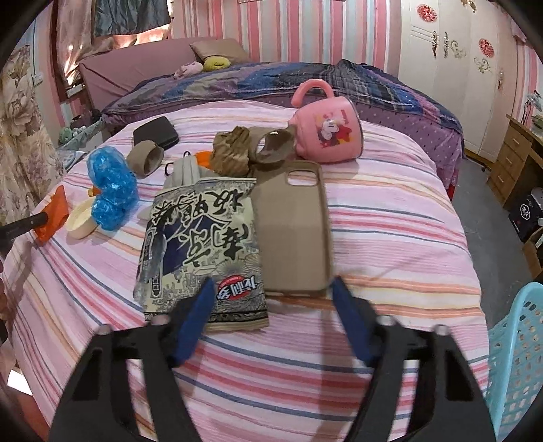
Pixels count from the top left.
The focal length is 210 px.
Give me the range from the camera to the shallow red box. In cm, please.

not in view

Quick one: pixel (191, 123) nearer the lens than pixel (134, 164)? True or false?

false

